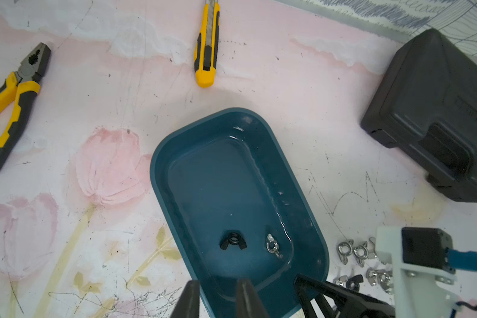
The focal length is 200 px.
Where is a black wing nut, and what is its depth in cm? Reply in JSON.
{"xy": [233, 245], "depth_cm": 30.1}
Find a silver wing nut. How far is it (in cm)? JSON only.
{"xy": [273, 245], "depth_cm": 31.0}
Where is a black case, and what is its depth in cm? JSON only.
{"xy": [446, 124], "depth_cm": 31.6}
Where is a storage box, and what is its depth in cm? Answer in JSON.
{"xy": [215, 175], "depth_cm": 31.2}
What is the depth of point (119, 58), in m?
0.315
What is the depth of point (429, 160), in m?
0.329
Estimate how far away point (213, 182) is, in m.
0.310
